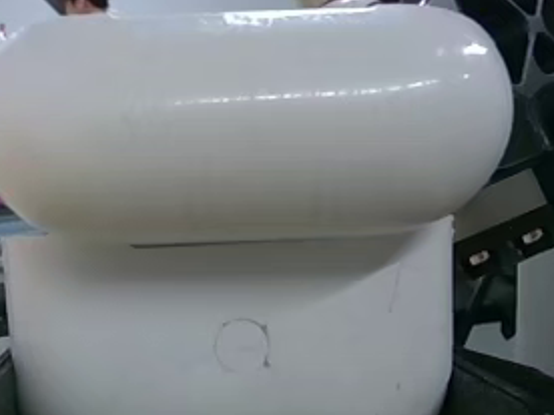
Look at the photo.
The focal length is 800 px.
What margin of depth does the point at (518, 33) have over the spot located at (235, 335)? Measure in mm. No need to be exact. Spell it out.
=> fifty-one millimetres
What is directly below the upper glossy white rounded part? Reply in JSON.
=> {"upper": "glossy white rounded part", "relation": "above", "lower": "white part with a faint circle mark"}
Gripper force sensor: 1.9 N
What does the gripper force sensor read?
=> 1.9 N
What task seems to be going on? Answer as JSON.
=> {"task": "unclear; possibly handling or opening a glossy white hinged object"}
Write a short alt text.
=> Close-up of a glossy white rounded object with a faint circle on its lower part and black mechanical parts at the right.
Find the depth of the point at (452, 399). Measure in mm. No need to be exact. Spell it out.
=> ninety-four millimetres
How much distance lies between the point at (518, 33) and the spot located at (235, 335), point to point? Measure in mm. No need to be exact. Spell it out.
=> seventy-eight millimetres
